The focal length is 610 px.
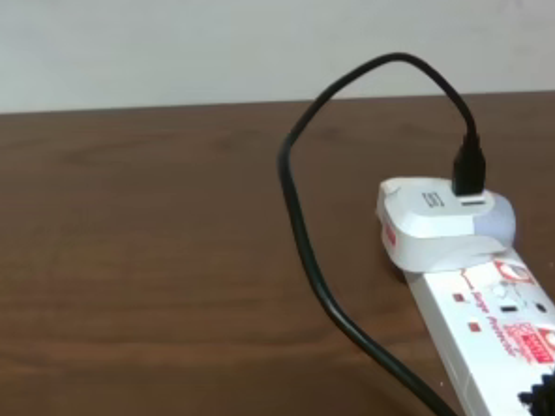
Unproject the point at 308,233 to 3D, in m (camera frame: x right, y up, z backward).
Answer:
(0.020, -0.017, -0.415)

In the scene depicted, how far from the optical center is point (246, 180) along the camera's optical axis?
1.556 feet

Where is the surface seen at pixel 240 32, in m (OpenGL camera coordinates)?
(-0.036, 0.167, -0.575)

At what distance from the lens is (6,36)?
0.546m

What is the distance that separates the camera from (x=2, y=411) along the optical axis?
0.289 metres

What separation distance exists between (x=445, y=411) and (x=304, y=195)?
20.5 cm

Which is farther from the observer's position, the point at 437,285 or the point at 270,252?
the point at 270,252

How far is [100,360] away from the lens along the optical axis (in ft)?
1.040

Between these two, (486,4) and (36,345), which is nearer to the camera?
(36,345)

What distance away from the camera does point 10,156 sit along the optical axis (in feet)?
1.672

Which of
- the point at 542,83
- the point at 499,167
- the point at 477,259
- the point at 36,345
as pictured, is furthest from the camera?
the point at 542,83

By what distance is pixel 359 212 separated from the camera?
0.437 m

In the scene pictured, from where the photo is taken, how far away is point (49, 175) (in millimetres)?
484

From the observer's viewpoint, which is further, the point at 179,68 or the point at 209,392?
the point at 179,68

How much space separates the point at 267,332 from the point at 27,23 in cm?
38.9

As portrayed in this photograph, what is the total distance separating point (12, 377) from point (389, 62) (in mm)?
446

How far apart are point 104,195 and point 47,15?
0.672 feet

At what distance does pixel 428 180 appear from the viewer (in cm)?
36.6

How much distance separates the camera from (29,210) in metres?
0.438

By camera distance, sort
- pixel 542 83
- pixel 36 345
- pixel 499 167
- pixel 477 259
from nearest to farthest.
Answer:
pixel 36 345
pixel 477 259
pixel 499 167
pixel 542 83

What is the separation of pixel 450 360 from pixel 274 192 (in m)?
0.196

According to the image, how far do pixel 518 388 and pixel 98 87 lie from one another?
46.0 centimetres

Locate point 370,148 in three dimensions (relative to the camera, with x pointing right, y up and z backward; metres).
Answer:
(0.076, 0.050, -0.517)
